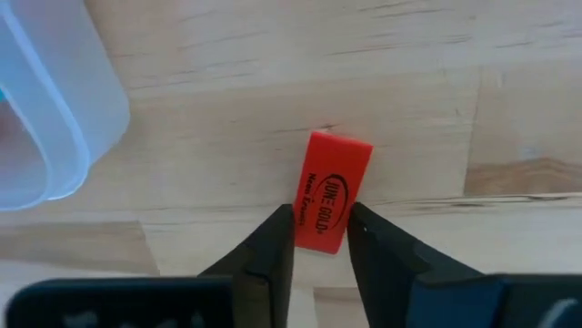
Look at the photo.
Estimate depth: the point at <261, 170>. (Unit: meters) Round it.
Answer:
0.09 metres.
Estimate the true distance between the point at <566, 247> and the point at <60, 250>. (Unit: meters) Round it.
Answer:
0.18 metres.
I'd like the distance from the camera to the point at <546, 268>. (Unit: meters) Round it.
Answer:
0.10 metres.
whether the point at <60, 250> is farther from the viewer than the point at <231, 139>
(Y/N)
Answer:
Y.
what depth is the point at <454, 138> at
(Unit: meters) Round it.
Answer:
0.08 metres.
The point at <546, 268> is how far from the point at <454, 138> in meters? Round it.
Answer:
0.06 metres.
